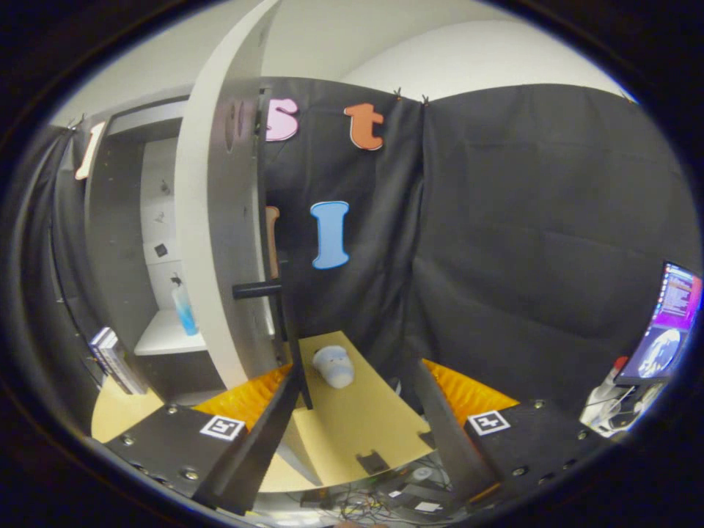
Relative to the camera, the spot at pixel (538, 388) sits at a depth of 20.0 inches.
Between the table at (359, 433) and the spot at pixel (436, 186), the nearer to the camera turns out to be the table at (359, 433).
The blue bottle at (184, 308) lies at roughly 16.8 inches from the camera.
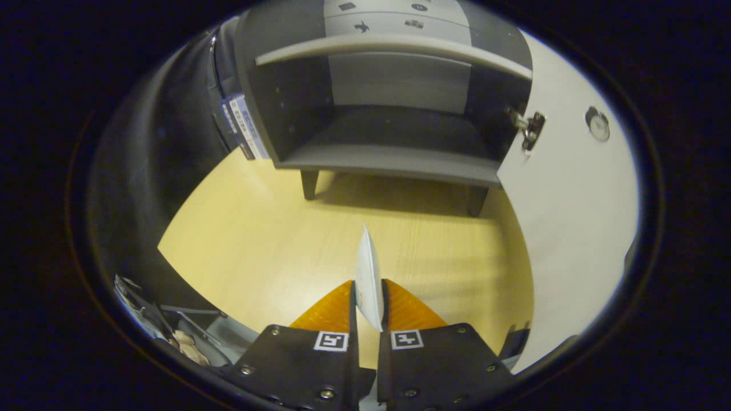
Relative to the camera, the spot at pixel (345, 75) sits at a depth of 12.6 inches.
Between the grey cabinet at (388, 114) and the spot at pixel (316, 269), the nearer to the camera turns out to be the spot at pixel (316, 269).
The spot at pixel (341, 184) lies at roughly 14.7 inches from the camera.
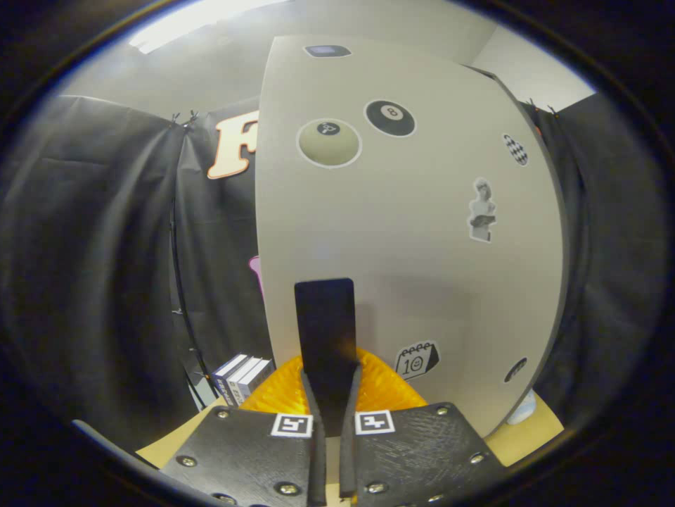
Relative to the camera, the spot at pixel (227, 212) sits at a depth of 25.9 inches.
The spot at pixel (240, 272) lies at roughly 26.2 inches from the camera.
